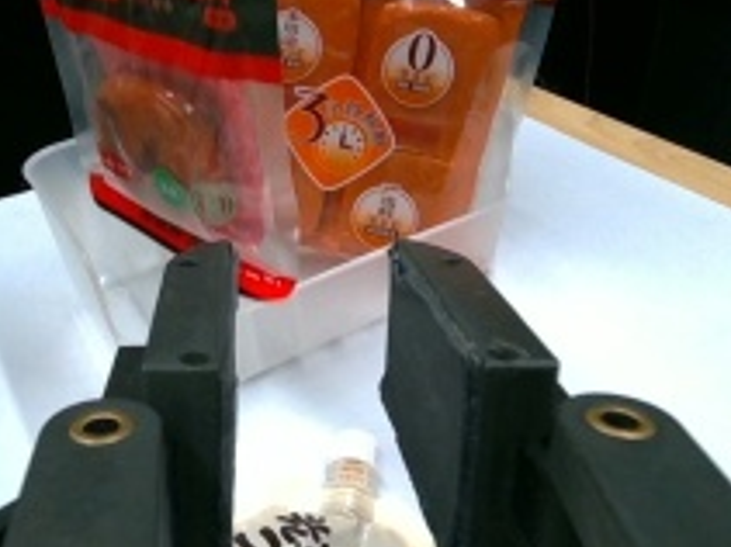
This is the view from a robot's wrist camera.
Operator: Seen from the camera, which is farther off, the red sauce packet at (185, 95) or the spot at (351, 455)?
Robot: The spot at (351, 455).
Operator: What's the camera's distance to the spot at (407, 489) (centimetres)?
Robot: About 32.1 centimetres.
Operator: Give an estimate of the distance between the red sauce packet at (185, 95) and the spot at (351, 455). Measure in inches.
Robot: About 6.3 inches.
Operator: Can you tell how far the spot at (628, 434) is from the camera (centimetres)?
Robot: About 7.4 centimetres.
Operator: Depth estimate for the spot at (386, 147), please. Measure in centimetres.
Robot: About 40.1 centimetres.
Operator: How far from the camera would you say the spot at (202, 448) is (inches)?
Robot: About 2.9 inches.
